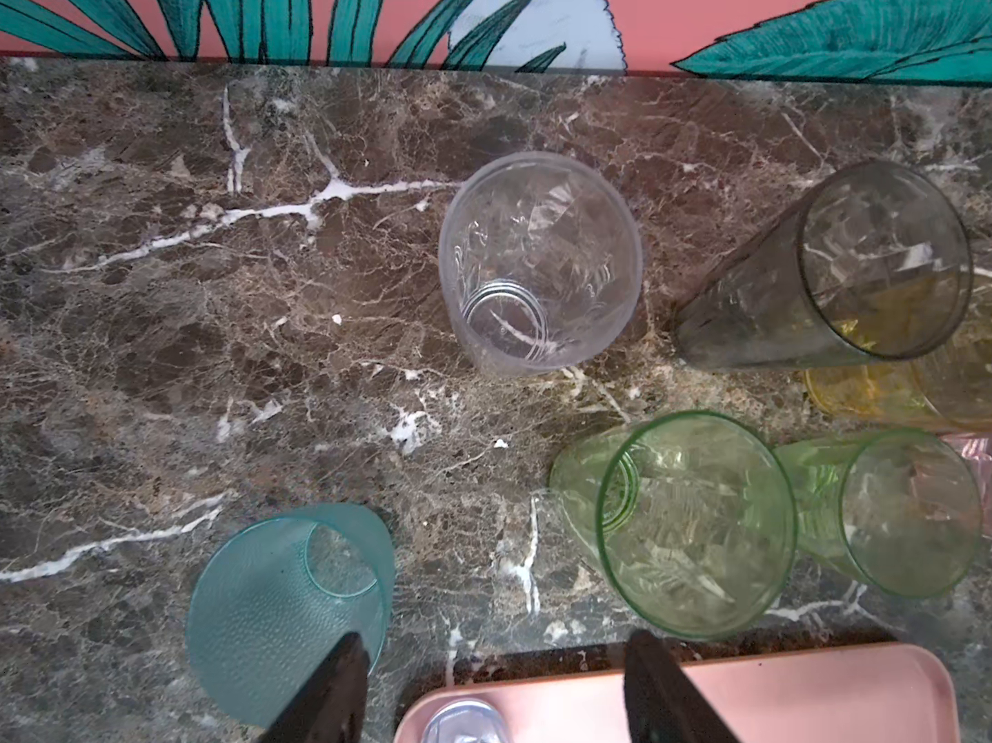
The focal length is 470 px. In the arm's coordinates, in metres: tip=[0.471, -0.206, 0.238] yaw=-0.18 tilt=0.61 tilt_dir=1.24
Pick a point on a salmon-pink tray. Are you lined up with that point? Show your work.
Salmon-pink tray: at (843, 719)
Where the gripper would land if lowered straight down: (453, 519)
Error right in the image ≈ 0.269 m
Error up in the image ≈ -0.131 m
Image right, in the arm's axes = (cos(yaw), sin(yaw)) = (cos(-0.18), sin(-0.18)) = (0.984, -0.179)
Image up, in the arm's axes = (-sin(yaw), cos(yaw)) = (0.179, 0.984)
Move = error right × image right + error up × image up = 0.269 × (0.984, -0.179) + (-0.131) × (0.179, 0.984) = (0.241, -0.177) m
Goal = tip + move = (0.471, -0.206) + (0.241, -0.177) = (0.712, -0.383) m
Distance to move = √(0.241² + (-0.177)²) = 0.299 m
Lined up (within 0.02 m)? 0.299 ≥ 0.02, so no
